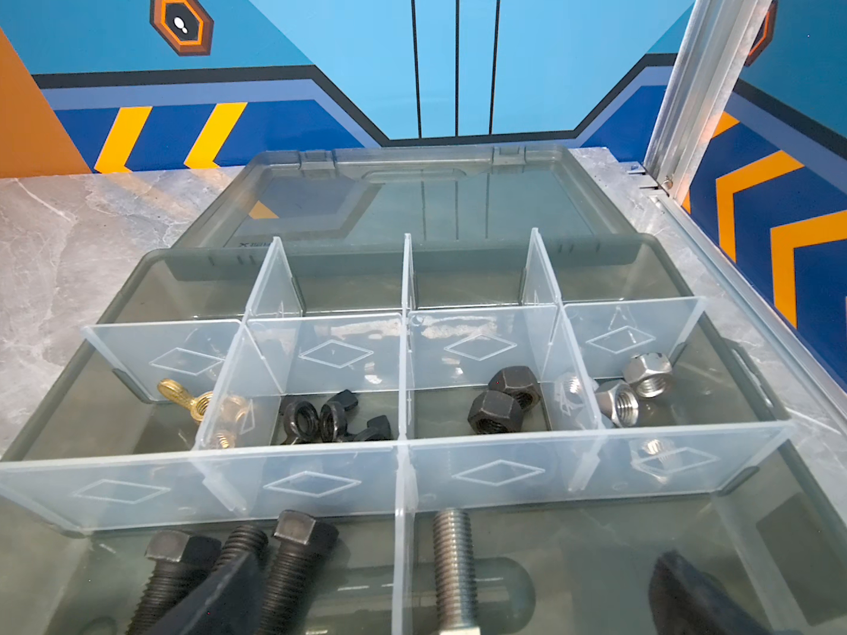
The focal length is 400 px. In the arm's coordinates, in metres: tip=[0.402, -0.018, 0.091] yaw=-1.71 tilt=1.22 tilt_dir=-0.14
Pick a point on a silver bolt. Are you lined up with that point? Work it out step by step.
Silver bolt: at (454, 581)
Spot straight below the gripper: (458, 628)
Offset right in the picture ~ -0.002 m
Offset up in the picture ~ 0.015 m
Picture right, in the arm's axes = (cos(yaw), sin(yaw)) = (cos(-1.71), sin(-1.71)) = (-0.139, -0.990)
Picture up, in the arm's axes = (-sin(yaw), cos(yaw)) = (0.990, -0.139)
Move = offset right * picture right + offset up * picture up = -0.002 * (-0.139, -0.990) + 0.015 * (0.990, -0.139) = (0.015, 0.000) m
Goal = tip + move = (0.402, -0.018) + (0.015, 0.000) = (0.417, -0.018) m
Distance to move = sqrt(0.015**2 + 0.000**2) = 0.015 m
Lined up (within 0.02 m)? 0.015 < 0.02, so yes
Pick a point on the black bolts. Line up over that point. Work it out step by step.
Black bolts: at (293, 575)
Spot straight below the gripper: (458, 628)
Offset right in the picture ~ -0.063 m
Offset up in the picture ~ 0.017 m
Picture right, in the arm's axes = (cos(yaw), sin(yaw)) = (cos(-1.71), sin(-1.71)) = (-0.139, -0.990)
Picture up, in the arm's axes = (-sin(yaw), cos(yaw)) = (0.990, -0.139)
Move = offset right * picture right + offset up * picture up = -0.063 * (-0.139, -0.990) + 0.017 * (0.990, -0.139) = (0.026, 0.060) m
Goal = tip + move = (0.402, -0.018) + (0.026, 0.060) = (0.428, 0.042) m
Distance to move = sqrt(0.026**2 + 0.060**2) = 0.065 m
Already lined up (within 0.02 m)? 0.065 >= 0.02, so no
